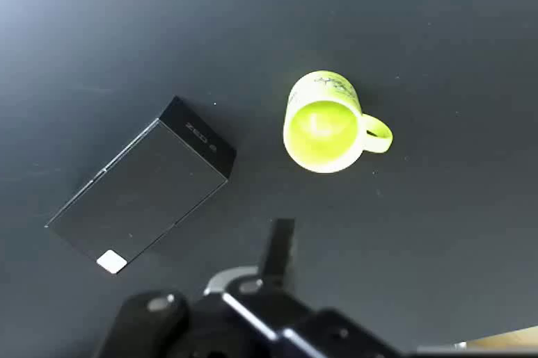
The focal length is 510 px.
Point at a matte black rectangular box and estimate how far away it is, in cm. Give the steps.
Position in the image: (167, 172)
Edge pixels: (84, 252), (211, 129)
Size in the image = √((211 - 84)² + (252 - 129)²) = 177 px
Actual size ≈ 20.9 cm
Depth = focal length · actual size / size in the image = 510 · 20.9 / 177 = 60.2 cm
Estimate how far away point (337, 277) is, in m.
0.74
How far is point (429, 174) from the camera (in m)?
0.67
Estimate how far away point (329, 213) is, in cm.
68.7
